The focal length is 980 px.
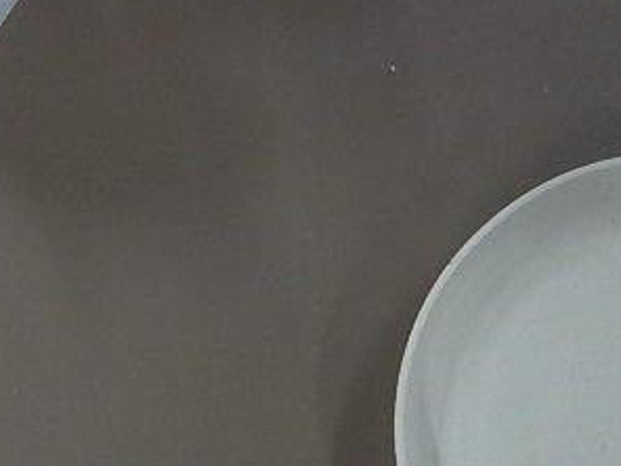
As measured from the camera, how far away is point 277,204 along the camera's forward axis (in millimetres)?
386

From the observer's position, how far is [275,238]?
38.4 cm

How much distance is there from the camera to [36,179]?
0.384 meters

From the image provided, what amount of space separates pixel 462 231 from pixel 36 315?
17.0 centimetres

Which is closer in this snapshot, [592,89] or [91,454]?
[91,454]

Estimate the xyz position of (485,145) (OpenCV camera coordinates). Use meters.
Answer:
(0.068, -0.034, 0.393)

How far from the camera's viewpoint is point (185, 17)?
15.63 inches

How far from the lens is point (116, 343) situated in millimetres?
375

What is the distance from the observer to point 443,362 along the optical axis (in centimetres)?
37.1

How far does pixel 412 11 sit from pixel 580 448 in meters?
0.181

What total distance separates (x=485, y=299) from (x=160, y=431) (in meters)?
0.134

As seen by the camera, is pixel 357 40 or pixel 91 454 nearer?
pixel 91 454

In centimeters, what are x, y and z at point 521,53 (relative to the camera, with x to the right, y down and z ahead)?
(8.2, -7.0, 40.0)

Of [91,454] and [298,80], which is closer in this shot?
[91,454]

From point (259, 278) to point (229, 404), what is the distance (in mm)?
50

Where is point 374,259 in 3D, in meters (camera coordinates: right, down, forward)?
(0.025, 0.010, 0.384)

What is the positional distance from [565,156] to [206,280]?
148 mm

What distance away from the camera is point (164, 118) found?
0.390 meters

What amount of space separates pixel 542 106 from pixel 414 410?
131 mm

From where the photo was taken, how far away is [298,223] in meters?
0.385

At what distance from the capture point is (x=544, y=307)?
380 millimetres
